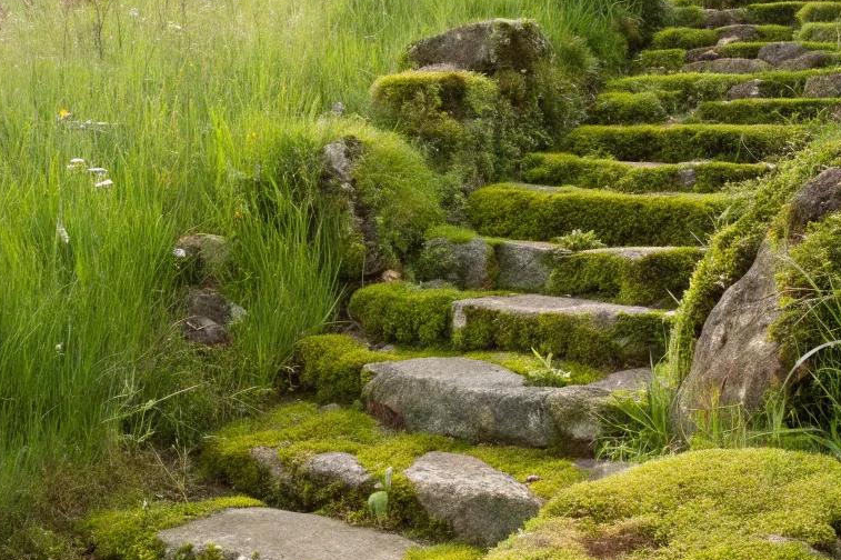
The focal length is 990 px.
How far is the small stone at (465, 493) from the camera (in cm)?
273.2
